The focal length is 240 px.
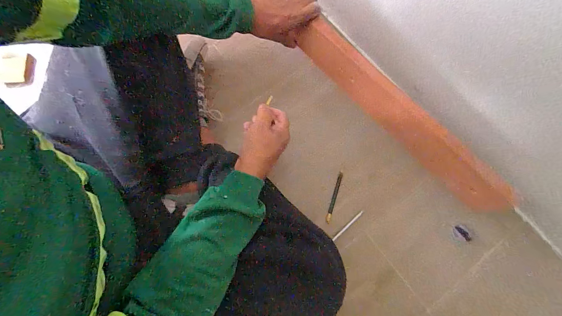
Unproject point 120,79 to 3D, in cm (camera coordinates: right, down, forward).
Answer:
(-27.8, -13.6, 42.4)

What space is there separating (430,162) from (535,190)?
23.3 cm

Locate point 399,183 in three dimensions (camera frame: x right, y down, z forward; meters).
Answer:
(0.271, 0.058, 0.557)

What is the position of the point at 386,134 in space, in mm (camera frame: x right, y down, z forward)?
(234, -52, 543)

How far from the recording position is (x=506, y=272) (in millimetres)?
545

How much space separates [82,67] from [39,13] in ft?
0.46

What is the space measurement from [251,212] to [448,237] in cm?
46.3

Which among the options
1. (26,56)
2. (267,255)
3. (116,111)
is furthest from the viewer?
(26,56)

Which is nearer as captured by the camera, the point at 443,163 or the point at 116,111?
the point at 116,111

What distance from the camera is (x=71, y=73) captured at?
0.40m

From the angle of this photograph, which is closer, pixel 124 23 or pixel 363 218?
pixel 124 23

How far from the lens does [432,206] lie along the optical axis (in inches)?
21.51

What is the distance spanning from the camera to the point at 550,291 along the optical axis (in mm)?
533

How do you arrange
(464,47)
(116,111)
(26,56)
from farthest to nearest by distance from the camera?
(26,56) > (464,47) > (116,111)

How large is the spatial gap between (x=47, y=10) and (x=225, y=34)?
25.2 centimetres

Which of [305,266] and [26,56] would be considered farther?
[26,56]

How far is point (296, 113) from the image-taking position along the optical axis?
0.62 meters

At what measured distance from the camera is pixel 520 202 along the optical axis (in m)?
0.54

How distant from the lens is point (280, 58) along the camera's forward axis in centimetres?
63.9

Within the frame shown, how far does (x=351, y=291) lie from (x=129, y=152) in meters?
0.54

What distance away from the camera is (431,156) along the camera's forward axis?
532mm

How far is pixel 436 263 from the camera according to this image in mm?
546

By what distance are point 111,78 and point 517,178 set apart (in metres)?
0.83
